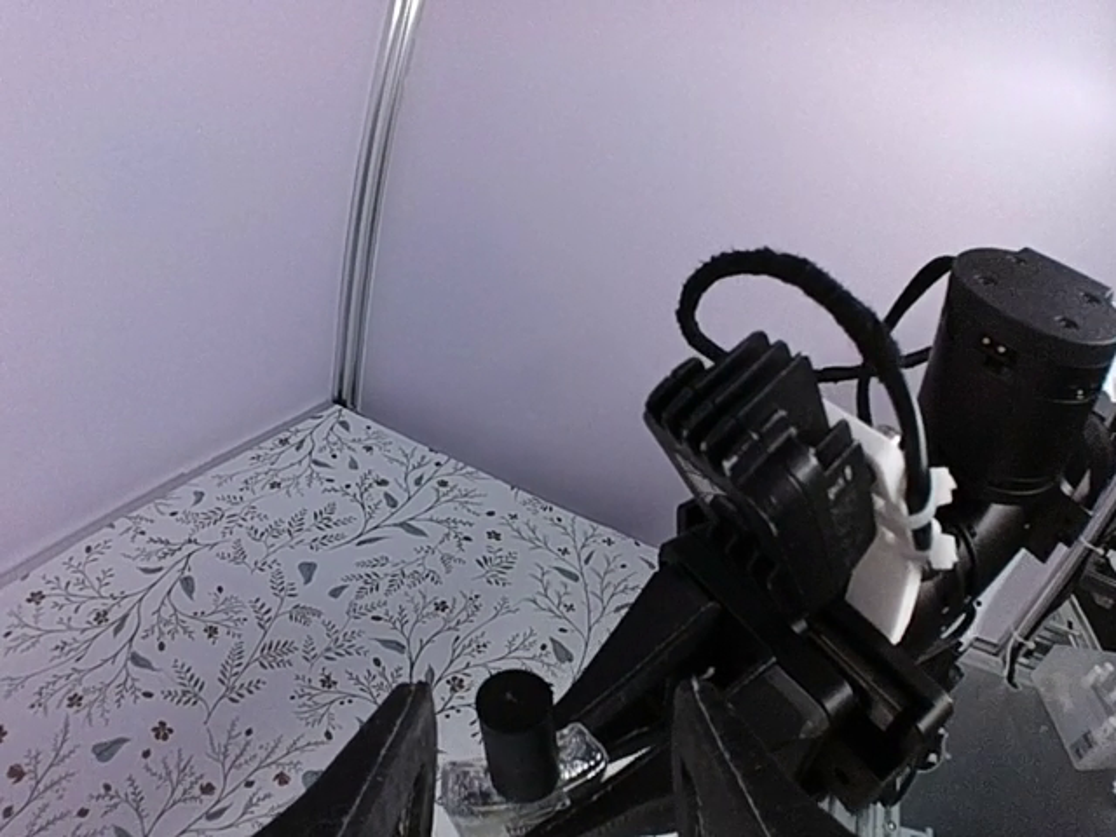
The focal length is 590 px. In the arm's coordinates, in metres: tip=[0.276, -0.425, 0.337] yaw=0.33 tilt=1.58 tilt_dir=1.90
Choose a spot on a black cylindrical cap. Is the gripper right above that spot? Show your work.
Black cylindrical cap: at (513, 698)
Spot straight below the gripper: (533, 757)
Offset right in the picture ≈ -0.006 m
Offset up in the picture ≈ 0.007 m
Picture right, in the arm's axes = (cos(yaw), sin(yaw)) = (cos(0.33), sin(0.33)) = (0.946, 0.324)
Picture up, in the arm's axes = (-sin(yaw), cos(yaw)) = (-0.324, 0.946)
Move = offset right × picture right + offset up × picture up = -0.006 × (0.946, 0.324) + 0.007 × (-0.324, 0.946) = (-0.008, 0.005) m
New position = tip + move = (0.276, -0.425) + (-0.008, 0.005) = (0.268, -0.420) m
Length of the move = √((-0.008)² + 0.005²) = 0.009 m
Lined up (within 0.02 m)? 0.009 < 0.02, so yes
